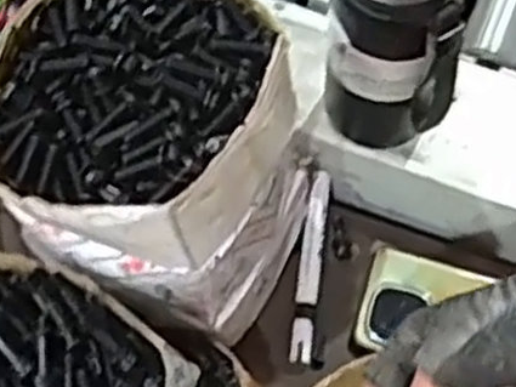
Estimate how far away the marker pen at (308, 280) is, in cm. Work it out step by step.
Opposite edges: (319, 171), (301, 366)
Actual span parallel to the image plane: about 14.4 cm
Apparent span = sqrt((319 - 301)^2 + (366 - 171)^2) = 196 px
Focal length: about 940 px
Depth = focal length * actual span / apparent span = 940 * 14.4 / 196 = 69.1 cm
